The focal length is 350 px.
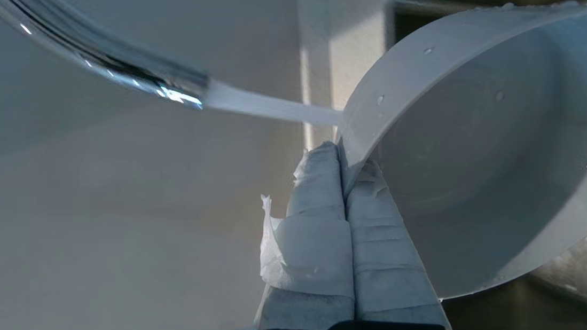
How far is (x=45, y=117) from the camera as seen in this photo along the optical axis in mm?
463

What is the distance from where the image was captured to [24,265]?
18.56 inches

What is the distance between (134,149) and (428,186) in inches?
17.10

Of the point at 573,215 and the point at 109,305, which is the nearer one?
the point at 573,215

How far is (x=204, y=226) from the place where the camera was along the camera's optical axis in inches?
21.49

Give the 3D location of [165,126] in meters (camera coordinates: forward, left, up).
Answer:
(0.515, 0.188, 0.056)

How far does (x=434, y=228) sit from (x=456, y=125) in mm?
61

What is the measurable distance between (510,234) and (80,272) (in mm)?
537

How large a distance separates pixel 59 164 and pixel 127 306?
228 millimetres

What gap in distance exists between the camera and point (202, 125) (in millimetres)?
532

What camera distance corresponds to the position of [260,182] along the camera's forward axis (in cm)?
57.1

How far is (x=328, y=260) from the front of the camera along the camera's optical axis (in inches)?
3.51

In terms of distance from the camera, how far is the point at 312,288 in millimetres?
82

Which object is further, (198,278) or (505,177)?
(198,278)

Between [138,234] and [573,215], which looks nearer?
[573,215]

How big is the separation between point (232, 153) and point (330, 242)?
1.545 ft

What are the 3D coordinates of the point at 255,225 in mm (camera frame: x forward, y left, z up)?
(574, 63, -101)

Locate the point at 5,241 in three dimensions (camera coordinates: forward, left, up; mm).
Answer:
(462, 382, -101)

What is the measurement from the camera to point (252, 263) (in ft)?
1.89

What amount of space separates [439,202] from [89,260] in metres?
0.49

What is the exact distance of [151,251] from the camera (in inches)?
20.54
